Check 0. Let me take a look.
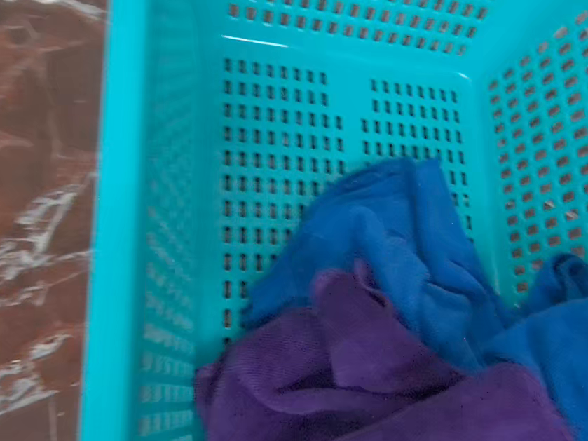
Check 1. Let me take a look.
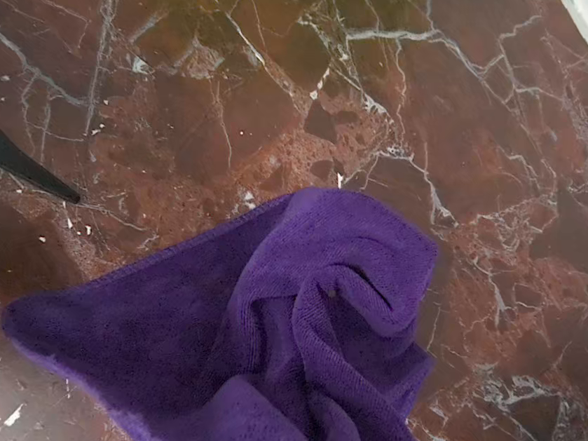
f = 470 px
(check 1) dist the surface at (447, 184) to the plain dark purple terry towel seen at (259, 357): 20.1 centimeters
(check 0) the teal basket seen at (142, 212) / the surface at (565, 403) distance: 20.0 centimeters
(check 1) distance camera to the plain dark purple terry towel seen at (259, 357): 25.9 centimeters
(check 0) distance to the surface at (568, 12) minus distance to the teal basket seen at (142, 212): 11.5 centimeters
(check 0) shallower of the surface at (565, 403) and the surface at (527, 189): The surface at (565, 403)
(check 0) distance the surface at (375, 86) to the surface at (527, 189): 12.2 centimeters
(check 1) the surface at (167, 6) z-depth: 35.5 centimeters
